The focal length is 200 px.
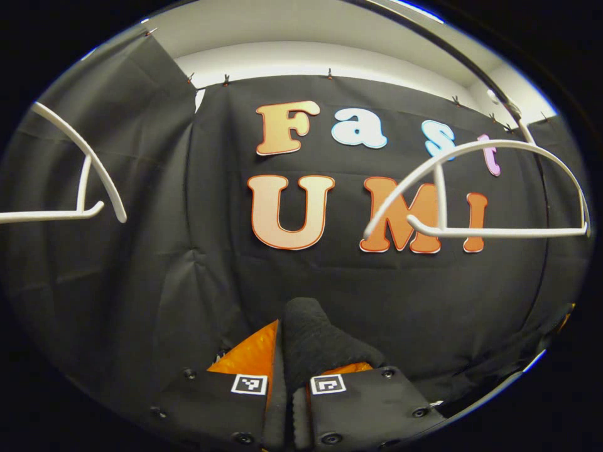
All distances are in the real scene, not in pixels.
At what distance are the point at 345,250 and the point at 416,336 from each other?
1.997ft

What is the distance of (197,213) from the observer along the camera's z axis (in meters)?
0.768

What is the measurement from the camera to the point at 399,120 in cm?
69.5

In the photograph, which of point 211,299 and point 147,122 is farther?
point 211,299

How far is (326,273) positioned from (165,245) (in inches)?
24.38

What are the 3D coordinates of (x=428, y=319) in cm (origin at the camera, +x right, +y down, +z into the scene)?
(57.6, 46.6, 67.1)

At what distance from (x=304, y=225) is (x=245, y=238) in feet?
0.839

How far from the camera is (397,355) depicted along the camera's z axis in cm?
68.7

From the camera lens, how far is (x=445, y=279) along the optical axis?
665mm

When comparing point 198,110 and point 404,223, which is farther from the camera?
point 198,110

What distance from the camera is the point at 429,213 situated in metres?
0.637

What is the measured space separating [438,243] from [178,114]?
1271 mm

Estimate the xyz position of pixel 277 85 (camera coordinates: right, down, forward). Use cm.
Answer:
(-10.6, -81.3, 78.0)

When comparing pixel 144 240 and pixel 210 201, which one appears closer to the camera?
pixel 144 240

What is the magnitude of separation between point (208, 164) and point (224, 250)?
43.9 cm

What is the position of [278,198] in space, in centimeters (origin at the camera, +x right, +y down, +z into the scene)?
(-8.4, -11.5, 72.9)

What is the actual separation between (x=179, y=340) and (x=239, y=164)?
88.5 centimetres

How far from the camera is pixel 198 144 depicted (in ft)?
2.537

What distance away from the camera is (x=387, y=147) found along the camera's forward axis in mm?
683

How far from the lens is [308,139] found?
72.4 centimetres

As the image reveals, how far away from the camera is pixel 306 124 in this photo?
2.386 ft
